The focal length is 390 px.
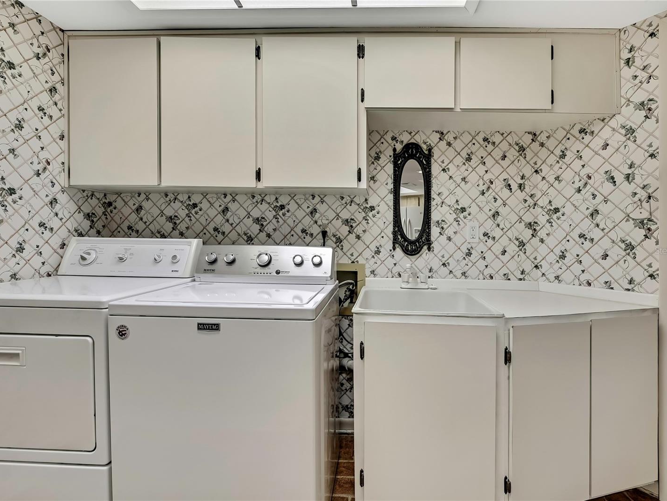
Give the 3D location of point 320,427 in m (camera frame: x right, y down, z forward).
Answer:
(-0.05, 0.64, 1.41)

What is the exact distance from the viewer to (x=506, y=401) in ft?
4.97

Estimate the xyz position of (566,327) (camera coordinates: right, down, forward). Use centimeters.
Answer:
(91, 30, 155)

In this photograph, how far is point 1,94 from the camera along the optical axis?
1.60 metres

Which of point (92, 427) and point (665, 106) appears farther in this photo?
point (665, 106)

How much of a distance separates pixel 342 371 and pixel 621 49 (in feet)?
7.06

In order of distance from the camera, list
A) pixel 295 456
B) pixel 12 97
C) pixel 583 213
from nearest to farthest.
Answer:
pixel 295 456, pixel 12 97, pixel 583 213

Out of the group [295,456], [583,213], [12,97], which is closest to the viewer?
[295,456]

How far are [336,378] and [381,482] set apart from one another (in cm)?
60

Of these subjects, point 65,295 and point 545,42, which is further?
point 545,42

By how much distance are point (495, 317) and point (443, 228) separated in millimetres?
883

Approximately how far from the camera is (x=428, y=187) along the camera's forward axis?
7.46 ft

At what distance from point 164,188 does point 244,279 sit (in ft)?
2.06

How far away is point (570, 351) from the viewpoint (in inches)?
61.4

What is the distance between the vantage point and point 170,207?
2.31m

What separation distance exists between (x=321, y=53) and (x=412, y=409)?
163 centimetres

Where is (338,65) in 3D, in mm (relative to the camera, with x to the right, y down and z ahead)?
(23, -882, 1860)

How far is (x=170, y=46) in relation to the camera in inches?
74.2

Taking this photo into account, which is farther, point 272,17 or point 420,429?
point 272,17

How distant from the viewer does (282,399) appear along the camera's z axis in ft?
4.31

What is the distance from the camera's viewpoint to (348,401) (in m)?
2.32

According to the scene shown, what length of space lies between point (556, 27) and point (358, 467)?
84.2 inches

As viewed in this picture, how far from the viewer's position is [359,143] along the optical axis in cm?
187
